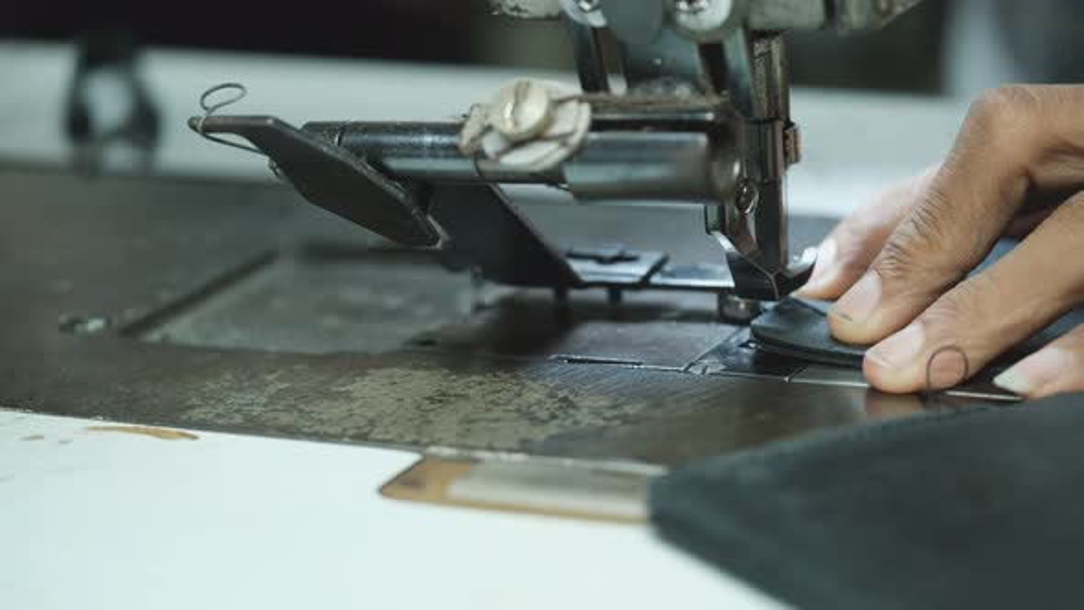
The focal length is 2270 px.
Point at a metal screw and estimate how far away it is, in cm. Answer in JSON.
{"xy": [522, 111], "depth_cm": 38.8}
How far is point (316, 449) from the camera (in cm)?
39.3
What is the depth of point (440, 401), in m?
0.41
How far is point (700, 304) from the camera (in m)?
0.48
